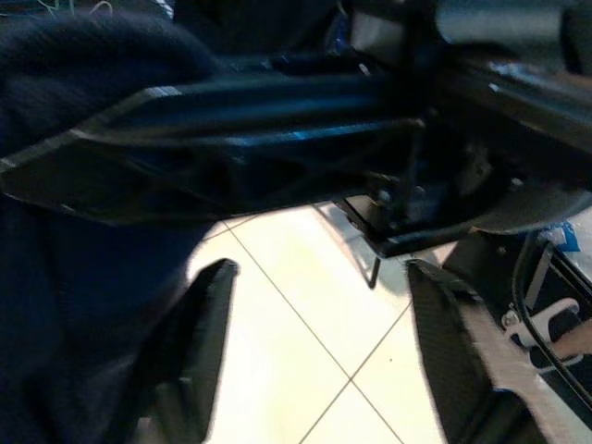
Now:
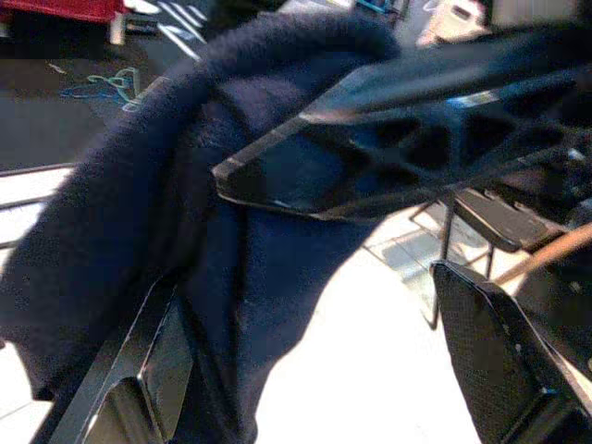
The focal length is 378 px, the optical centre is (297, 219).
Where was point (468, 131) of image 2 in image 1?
moved
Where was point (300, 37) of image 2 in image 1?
moved
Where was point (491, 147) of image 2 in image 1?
moved
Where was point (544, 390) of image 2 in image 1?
on the gripper
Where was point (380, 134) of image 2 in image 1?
moved
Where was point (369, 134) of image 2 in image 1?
moved
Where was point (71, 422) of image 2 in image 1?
out of view
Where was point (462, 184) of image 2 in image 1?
moved
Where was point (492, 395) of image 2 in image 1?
on the gripper
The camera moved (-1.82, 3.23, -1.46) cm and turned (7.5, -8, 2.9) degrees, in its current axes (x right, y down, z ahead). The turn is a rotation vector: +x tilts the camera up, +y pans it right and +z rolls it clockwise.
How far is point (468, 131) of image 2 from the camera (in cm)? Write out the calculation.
In image 1: it moved, so can't triangulate
Depth by eye: about 7.2 cm
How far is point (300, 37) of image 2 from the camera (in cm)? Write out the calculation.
In image 1: it moved, so can't triangulate
Depth by eye: about 7.5 cm
